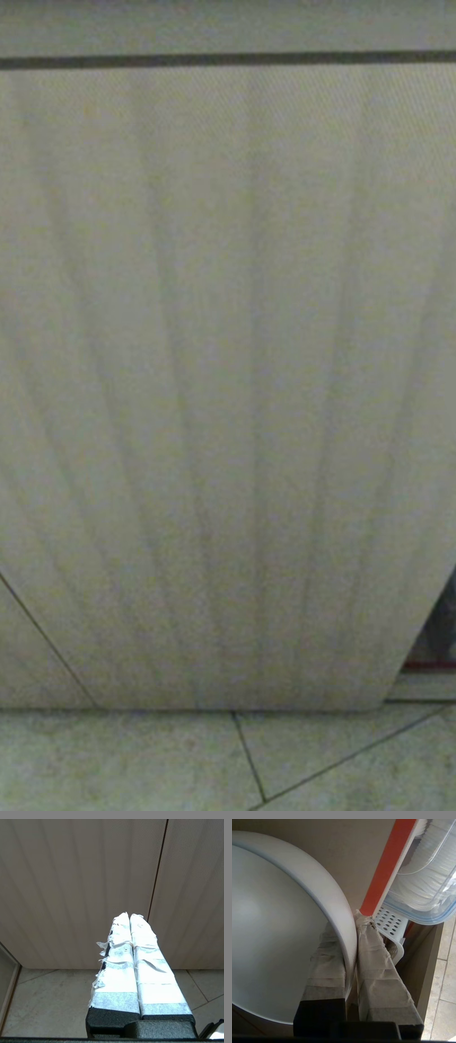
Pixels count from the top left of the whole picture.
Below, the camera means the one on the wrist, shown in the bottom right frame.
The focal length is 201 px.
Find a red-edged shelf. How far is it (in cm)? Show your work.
Location: (387, 866)
Opposite edges: (378, 862), (398, 870)
Size in the image = sqrt((398 - 378)**2 + (870 - 862)**2) = 22 px
Real size ~ 1.2 cm
Distance from the camera = focal length * real size / size in the image = 201 * 1.2 / 22 = 11.0 cm
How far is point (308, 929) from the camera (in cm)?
16.0
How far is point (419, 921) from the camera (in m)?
0.327
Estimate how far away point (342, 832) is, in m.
0.120
